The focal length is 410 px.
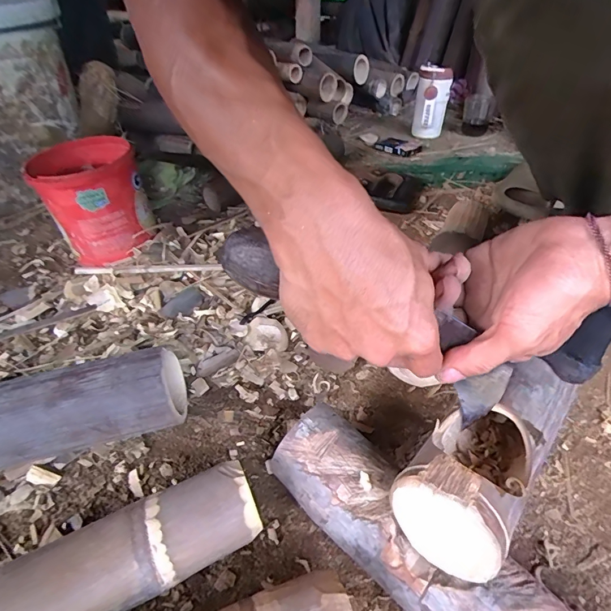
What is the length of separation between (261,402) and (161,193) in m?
0.517

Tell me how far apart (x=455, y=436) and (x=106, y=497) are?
30.2 cm

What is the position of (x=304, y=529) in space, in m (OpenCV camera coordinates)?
(-0.001, 0.183, 0.331)

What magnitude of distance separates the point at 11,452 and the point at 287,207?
12.23 inches

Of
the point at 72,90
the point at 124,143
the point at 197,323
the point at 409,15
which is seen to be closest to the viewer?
the point at 197,323

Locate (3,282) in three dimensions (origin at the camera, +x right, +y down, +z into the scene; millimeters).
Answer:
(-439, -34, 588)

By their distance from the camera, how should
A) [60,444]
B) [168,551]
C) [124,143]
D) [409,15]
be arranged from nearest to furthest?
[168,551] → [60,444] → [124,143] → [409,15]

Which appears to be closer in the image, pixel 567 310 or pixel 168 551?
pixel 567 310

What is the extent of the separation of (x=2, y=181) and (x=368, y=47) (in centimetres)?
134.7

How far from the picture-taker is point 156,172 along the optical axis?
80.2cm

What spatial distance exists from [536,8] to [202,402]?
15.67 inches

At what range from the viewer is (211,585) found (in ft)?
0.988

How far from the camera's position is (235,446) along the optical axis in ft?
1.272

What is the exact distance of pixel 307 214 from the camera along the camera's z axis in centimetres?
19.9

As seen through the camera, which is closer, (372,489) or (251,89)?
(251,89)

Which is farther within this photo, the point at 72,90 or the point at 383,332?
the point at 72,90

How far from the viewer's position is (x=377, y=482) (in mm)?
300

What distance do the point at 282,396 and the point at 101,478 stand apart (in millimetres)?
182

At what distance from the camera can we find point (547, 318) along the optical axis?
22.4 cm

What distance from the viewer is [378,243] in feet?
0.673

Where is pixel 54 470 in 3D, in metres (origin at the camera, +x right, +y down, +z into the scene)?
(-0.227, 0.150, 0.367)

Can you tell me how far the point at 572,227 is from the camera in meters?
0.235

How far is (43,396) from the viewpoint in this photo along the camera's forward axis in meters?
0.333
